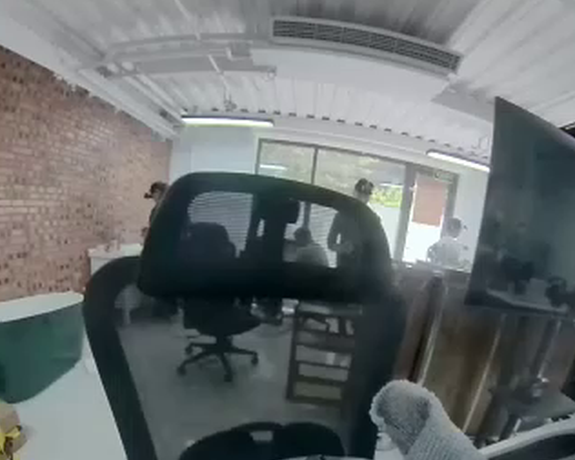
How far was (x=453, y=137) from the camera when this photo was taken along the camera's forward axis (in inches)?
137.91

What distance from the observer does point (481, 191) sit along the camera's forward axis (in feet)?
12.732

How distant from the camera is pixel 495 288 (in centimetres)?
75.0

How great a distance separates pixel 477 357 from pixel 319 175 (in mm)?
3668

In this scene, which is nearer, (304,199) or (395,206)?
(304,199)

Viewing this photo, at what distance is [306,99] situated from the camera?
3.465m

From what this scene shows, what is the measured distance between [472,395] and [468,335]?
1.171 ft

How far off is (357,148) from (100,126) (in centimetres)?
336.2

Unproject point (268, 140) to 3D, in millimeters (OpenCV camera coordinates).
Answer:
(-311, -1416, 4512)

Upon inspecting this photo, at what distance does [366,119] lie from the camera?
375.5cm

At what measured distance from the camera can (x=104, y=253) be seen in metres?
2.723

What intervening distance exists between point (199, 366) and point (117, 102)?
3.690 metres

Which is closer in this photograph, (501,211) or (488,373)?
(501,211)

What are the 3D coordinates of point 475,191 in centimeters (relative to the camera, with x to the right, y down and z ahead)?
(294.6, -77.1, 391.9)

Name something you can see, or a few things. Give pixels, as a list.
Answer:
- cloth (426,431)

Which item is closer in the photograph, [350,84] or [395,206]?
[350,84]

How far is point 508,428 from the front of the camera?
0.884 m

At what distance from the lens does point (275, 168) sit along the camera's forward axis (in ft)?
14.829
